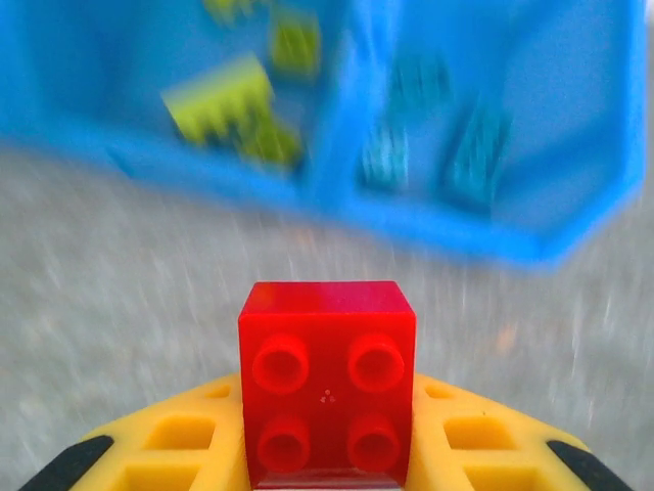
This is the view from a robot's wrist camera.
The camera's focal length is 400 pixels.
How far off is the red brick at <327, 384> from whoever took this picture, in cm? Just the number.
6.8
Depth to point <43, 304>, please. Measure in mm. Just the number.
235
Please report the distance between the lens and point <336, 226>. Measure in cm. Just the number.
28.2
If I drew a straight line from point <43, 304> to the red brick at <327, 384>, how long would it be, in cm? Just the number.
23.6
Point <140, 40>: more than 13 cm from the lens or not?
yes
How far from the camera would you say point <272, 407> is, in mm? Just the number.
71
